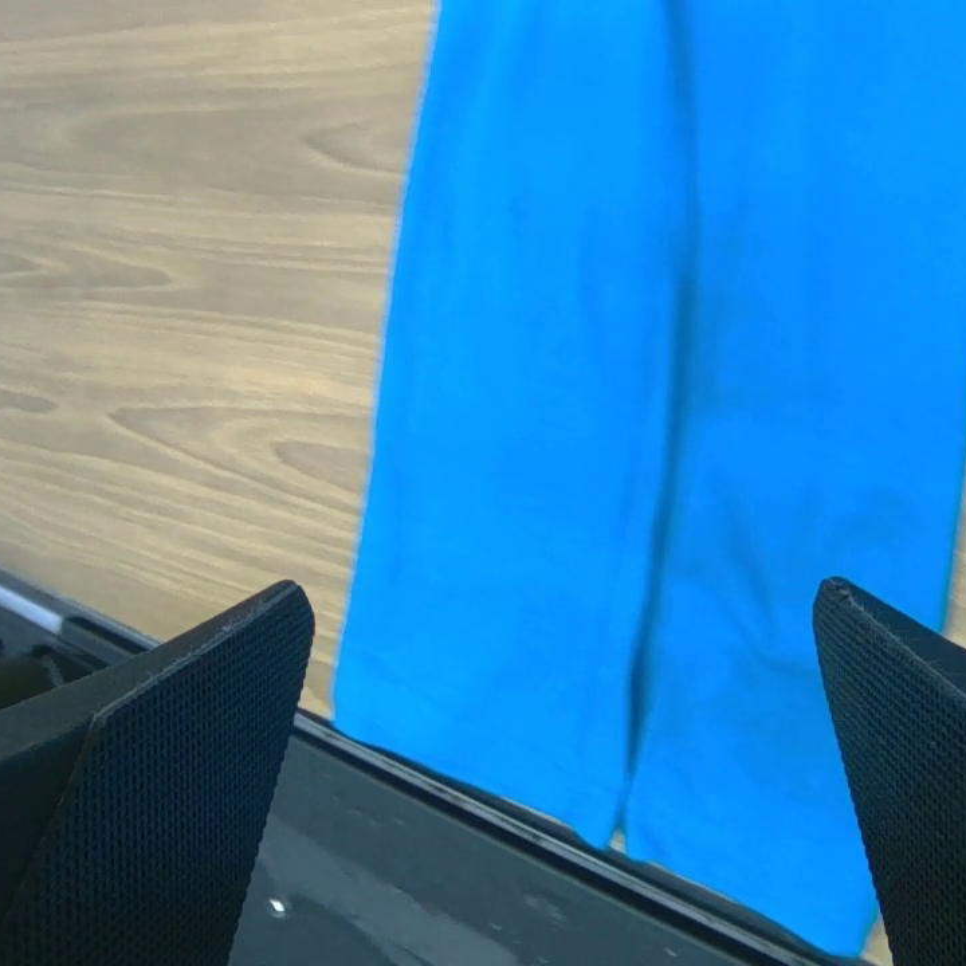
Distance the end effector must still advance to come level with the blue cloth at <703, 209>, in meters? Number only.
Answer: 0.181
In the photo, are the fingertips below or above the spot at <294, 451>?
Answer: below
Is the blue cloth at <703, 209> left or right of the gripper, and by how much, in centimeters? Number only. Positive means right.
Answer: 4.4
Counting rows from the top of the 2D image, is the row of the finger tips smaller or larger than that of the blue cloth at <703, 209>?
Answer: larger
